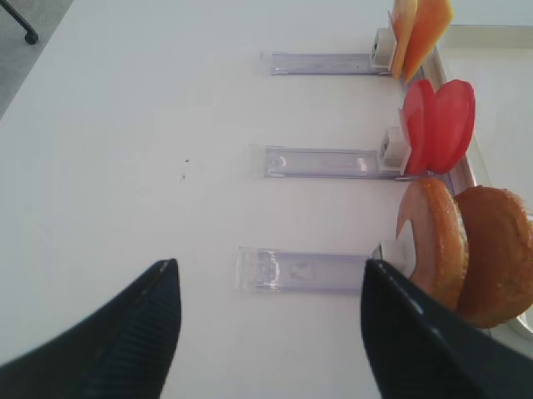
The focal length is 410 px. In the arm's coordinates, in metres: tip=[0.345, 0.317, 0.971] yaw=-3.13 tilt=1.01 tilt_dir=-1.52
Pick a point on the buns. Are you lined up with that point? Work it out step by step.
Buns: at (462, 250)
Going straight down, the gripper lands at: (287, 394)
Error right in the image ~ 0.106 m
Error up in the image ~ 0.057 m
Image right, in the arm's axes = (cos(yaw), sin(yaw)) = (cos(-3.13), sin(-3.13)) = (-1.000, -0.012)
Image up, in the arm's axes = (-sin(yaw), cos(yaw)) = (0.012, -1.000)
Move = error right * image right + error up * image up = 0.106 * (-1.000, -0.012) + 0.057 * (0.012, -1.000) = (-0.105, -0.058) m
Target = tip + move = (0.345, 0.317) + (-0.105, -0.058) = (0.240, 0.259) m
Distance to move = sqrt((-0.105)**2 + (-0.058)**2) = 0.120 m
Lined up (within 0.02 m)? 0.120 >= 0.02, so no
